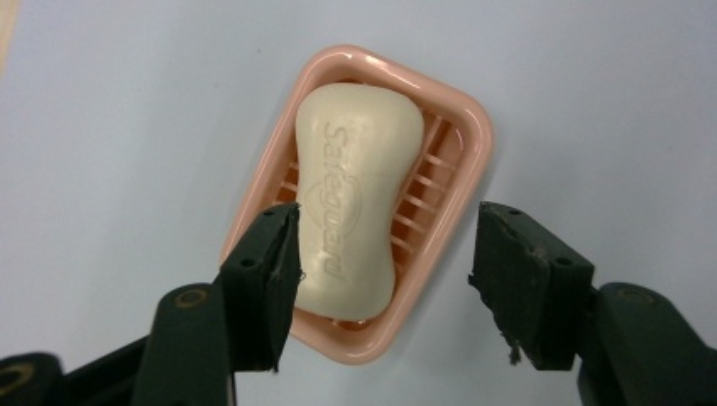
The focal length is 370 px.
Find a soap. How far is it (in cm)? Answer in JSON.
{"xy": [355, 198], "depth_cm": 13.8}
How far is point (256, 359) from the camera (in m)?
0.072
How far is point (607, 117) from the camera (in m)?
0.160
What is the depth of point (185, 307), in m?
0.065
